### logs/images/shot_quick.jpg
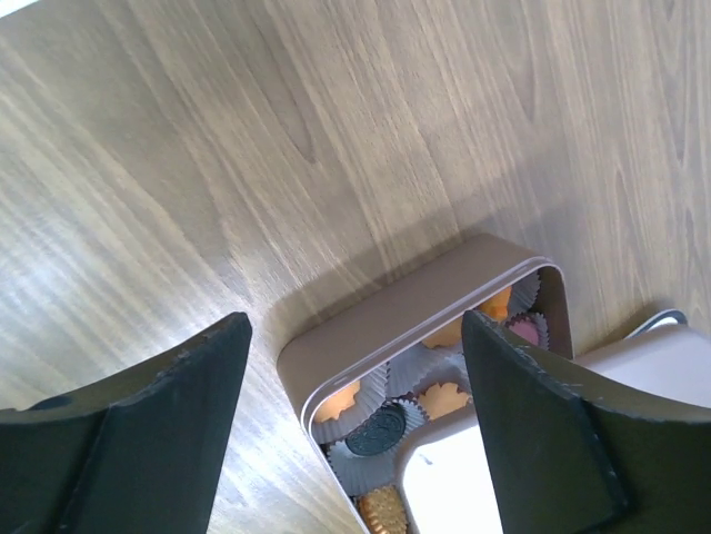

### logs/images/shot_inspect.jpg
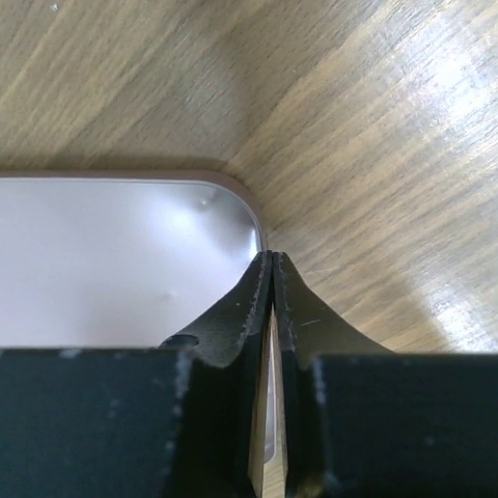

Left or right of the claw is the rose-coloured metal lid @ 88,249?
left
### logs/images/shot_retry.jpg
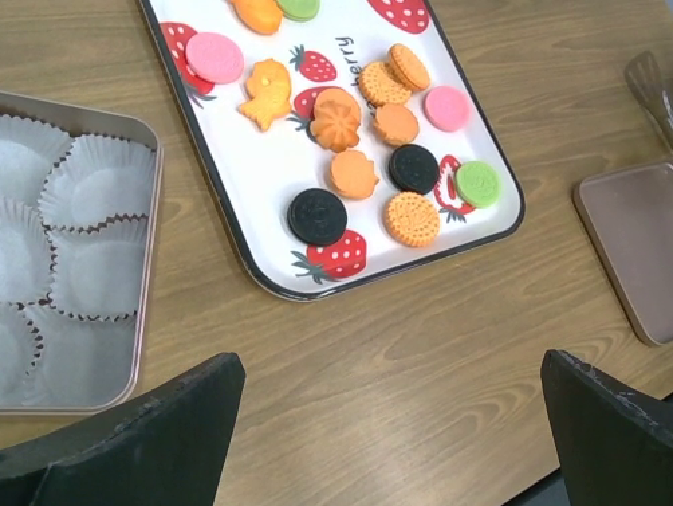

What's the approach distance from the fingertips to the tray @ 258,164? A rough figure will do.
10 inches
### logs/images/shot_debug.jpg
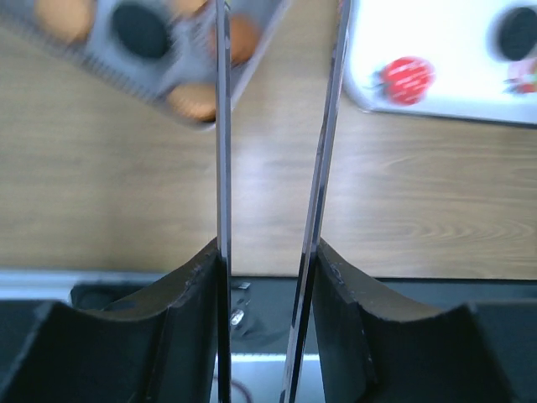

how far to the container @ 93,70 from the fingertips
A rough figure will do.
10 inches
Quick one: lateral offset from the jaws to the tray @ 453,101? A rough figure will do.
7 inches to the right
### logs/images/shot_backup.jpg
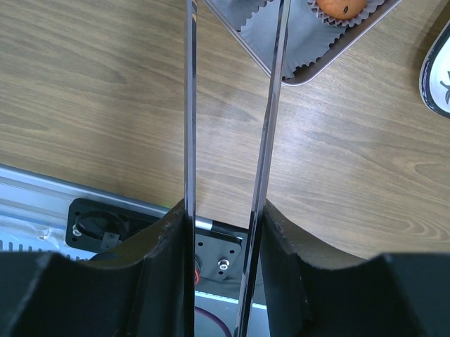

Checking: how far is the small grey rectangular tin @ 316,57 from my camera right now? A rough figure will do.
8 inches
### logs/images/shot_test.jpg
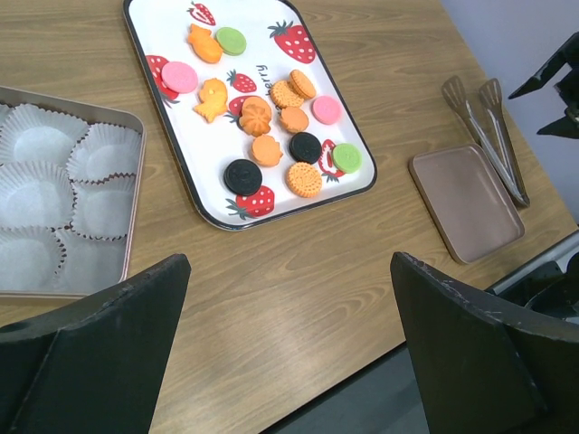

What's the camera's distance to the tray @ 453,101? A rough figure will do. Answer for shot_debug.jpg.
13 inches
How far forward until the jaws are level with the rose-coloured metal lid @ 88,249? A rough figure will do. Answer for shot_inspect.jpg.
1 inch
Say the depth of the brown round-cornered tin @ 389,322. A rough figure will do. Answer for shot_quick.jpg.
10 inches
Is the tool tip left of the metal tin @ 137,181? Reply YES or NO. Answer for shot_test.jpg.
NO
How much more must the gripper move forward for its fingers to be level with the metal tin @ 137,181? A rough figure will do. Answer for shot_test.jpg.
6 inches
